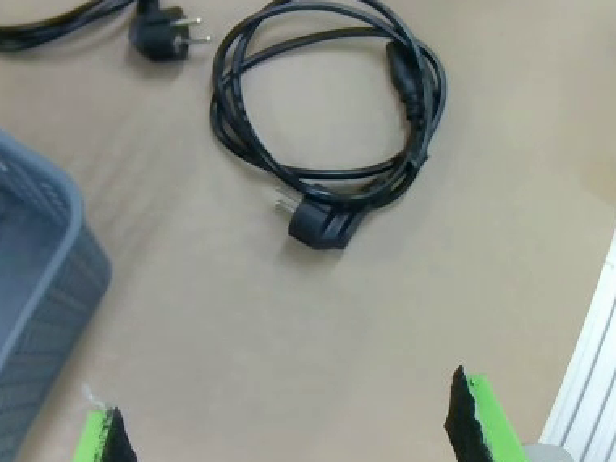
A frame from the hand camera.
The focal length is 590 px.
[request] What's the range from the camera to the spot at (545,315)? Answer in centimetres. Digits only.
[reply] 38.6
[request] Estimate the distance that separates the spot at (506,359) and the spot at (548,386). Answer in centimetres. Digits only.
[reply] 3.9
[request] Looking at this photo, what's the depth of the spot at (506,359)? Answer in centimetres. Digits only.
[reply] 37.6
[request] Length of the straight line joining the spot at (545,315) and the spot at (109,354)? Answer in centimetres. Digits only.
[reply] 29.4
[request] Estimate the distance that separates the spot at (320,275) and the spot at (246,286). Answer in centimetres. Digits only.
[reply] 4.8
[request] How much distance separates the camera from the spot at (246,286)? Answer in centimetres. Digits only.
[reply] 36.5
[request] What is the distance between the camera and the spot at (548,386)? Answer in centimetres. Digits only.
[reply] 37.5
